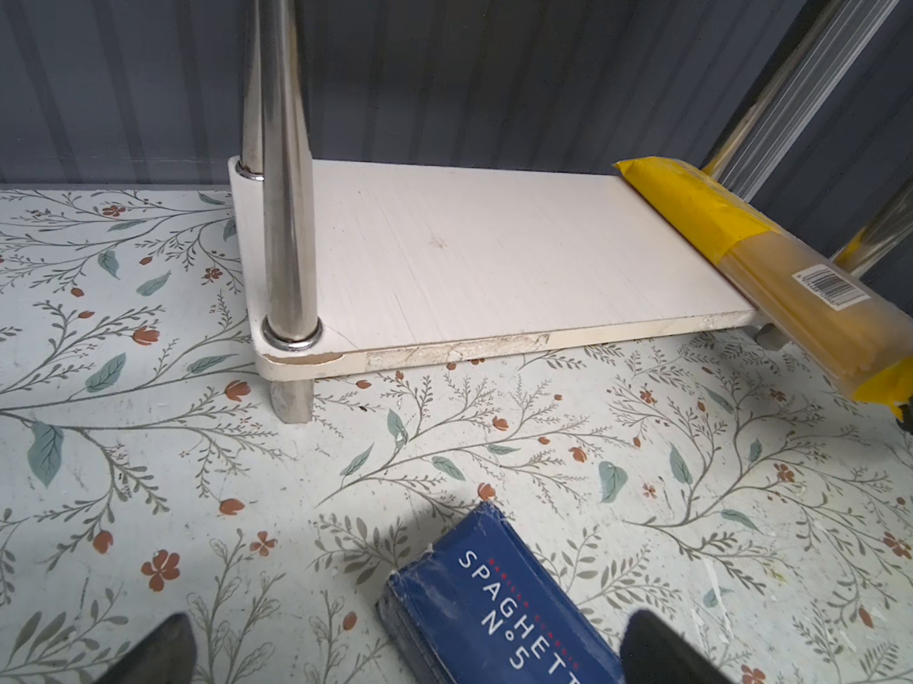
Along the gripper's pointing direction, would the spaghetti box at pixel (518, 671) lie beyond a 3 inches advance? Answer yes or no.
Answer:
no
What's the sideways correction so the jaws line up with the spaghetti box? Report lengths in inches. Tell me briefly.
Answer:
About 1.7 inches to the right, I think.
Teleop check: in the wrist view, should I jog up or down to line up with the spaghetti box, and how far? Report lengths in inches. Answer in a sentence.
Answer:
The spaghetti box is 3.1 inches down.
